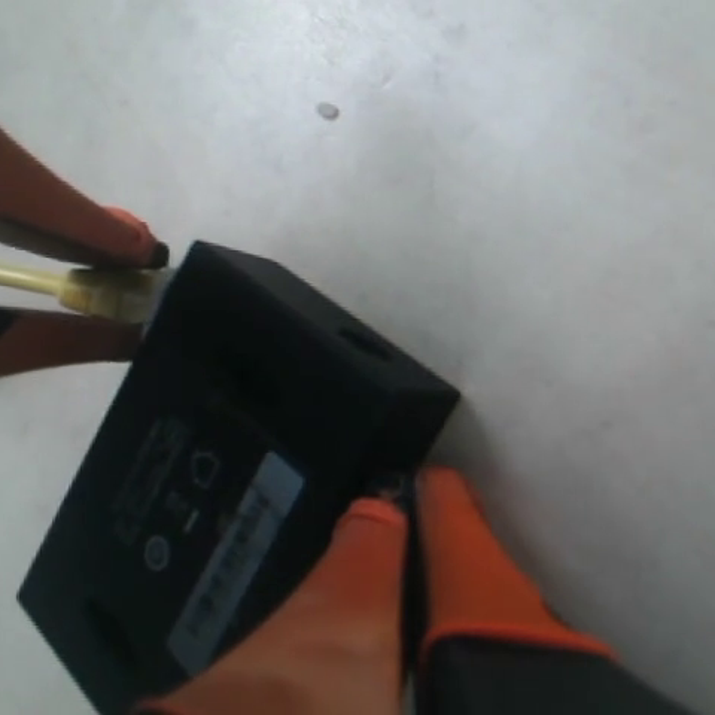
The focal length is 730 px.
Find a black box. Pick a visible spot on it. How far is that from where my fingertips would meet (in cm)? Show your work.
Where the fingertips would meet: pixel (415, 519), depth ≈ 12.0 cm
Black box: pixel (262, 402), depth ≈ 12.0 cm
Forward = object depth − fingertip depth = 12.0 − 12.0 = 0.0 cm
Right of the fingertips ≈ -2.5 cm
Down from the fingertips ≈ -1.9 cm
Distance = √(forward² + right² + down²) = √(0.0² + (-2.5)² + (-1.9)²) = 3.1 cm
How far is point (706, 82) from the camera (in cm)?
11.8
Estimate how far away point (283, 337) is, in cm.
12.0
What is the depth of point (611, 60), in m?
0.126
